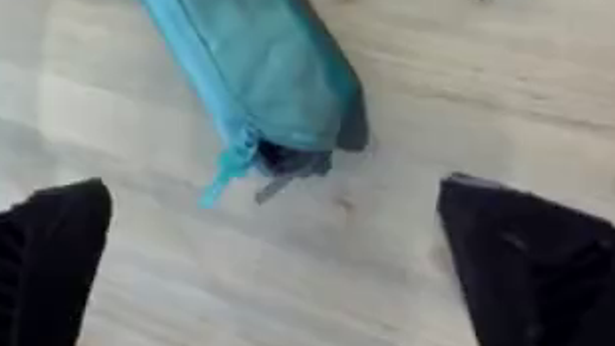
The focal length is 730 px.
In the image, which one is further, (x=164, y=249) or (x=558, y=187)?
(x=164, y=249)

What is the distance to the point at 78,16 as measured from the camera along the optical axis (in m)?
0.542

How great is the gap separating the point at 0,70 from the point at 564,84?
0.430 metres

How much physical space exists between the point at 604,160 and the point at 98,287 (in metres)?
0.354

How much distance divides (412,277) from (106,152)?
0.244m

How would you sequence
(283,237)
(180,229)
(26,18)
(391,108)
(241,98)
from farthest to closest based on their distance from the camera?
(26,18), (180,229), (283,237), (391,108), (241,98)

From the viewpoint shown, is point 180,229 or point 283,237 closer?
point 283,237

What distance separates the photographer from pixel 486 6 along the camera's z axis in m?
0.411

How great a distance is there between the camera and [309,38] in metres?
0.427

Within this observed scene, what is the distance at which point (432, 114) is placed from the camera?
0.425m

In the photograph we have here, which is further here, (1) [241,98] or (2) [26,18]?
(2) [26,18]

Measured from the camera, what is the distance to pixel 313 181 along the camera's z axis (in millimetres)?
459

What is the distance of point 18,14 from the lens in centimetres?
57.0

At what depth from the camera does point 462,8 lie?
41.7 cm

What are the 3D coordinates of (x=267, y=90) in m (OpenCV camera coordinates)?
(-0.022, -0.045, 0.393)

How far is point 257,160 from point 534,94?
154 millimetres

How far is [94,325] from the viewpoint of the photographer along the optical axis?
0.538 meters

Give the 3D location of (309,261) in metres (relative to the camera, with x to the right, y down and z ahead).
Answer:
(0.001, 0.056, 0.462)

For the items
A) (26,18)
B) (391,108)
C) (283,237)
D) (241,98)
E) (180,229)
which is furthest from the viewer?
(26,18)

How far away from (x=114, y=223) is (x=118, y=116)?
3.11 inches

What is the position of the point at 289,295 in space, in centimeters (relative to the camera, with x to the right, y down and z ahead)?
(-1.2, 7.8, 46.8)

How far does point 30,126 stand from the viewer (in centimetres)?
56.5

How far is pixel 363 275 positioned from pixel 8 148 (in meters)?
0.314
